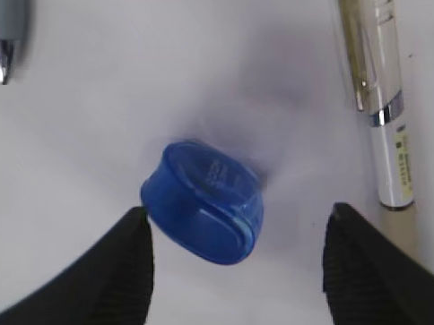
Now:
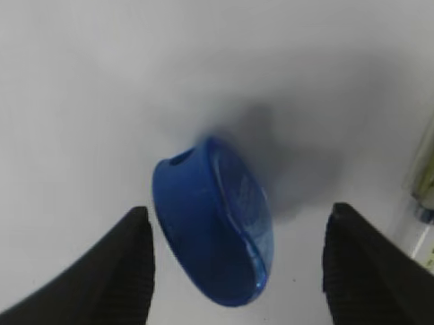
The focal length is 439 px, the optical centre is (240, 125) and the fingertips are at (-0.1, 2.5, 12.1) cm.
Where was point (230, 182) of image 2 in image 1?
[202, 170]
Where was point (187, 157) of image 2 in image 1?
[157, 172]
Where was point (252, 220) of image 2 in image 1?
[230, 194]
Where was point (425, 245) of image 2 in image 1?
[390, 145]
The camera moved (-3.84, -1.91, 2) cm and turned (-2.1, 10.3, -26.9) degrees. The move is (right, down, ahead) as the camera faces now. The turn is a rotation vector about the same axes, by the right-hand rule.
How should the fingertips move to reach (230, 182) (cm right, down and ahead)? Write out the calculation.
In image 1: (202, 170)
Lens distortion: small
Without the rotation = (202, 170) rotated by (2.1, -10.3, 26.9) degrees = (110, 114)
Disparity in x = 110 - 230 = -120 px
Pixels from centre = 110 - 240 = -130 px
Depth = (focal length * move right - pixels from centre * move ahead) / disparity = (439 * (-3.84) - (-130) * 2) / (-120) = (-1685.76 - (-260)) / (-120) = -1425.76 / (-120) = 11.9 cm
Right of the camera = (x - centre x) * depth / focal length = (230 - 240) * 11.9 / 439 = -0.3 cm
Down from the camera = (y - centre y) * depth / focal length = (182 - 125) * 11.9 / 439 = 1.5 cm
From the fingertips = (right, down, depth) - fingertips = (-0.3, 1.5, 11.9) - (-0.1, 2.5, 12.1) = (-0.2, -1.0, -0.2) cm
Between the fingers? maybe
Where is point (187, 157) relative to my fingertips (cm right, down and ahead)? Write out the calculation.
In image 1: (157, 172)
Lens distortion: small
Without the rotation = (157, 172) rotated by (2.1, -10.3, 26.9) degrees = (65, 95)
Disparity in x = 65 - 187 = -122 px
Pixels from centre = 65 - 240 = -175 px
Depth = (focal length * move right - pixels from centre * move ahead) / disparity = (439 * (-3.84) - (-175) * 2) / (-122) = (-1685.76 - (-350)) / (-122) = -1335.76 / (-122) = 10.9 cm
Right of the camera = (x - centre x) * depth / focal length = (187 - 240) * 10.9 / 439 = -1.3 cm
Down from the camera = (y - centre y) * depth / focal length = (157 - 125) * 10.9 / 439 = 0.8 cm
From the fingertips = (right, down, depth) - fingertips = (-1.3, 0.8, 10.9) - (-0.1, 2.5, 12.1) = (-1.2, -1.7, -1.2) cm
Between the fingers? no
